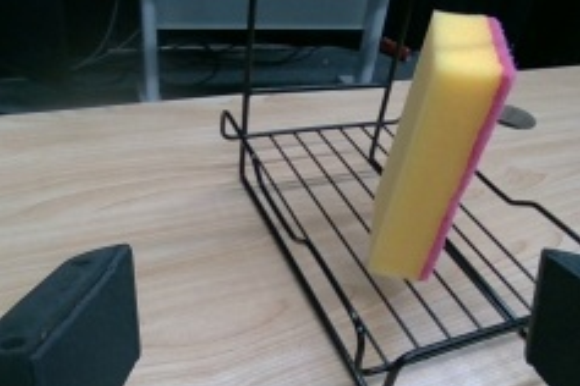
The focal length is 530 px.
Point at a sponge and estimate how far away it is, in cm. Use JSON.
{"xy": [463, 79], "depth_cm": 19.7}
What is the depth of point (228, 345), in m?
0.267
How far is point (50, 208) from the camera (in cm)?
32.7
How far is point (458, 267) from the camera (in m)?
0.332
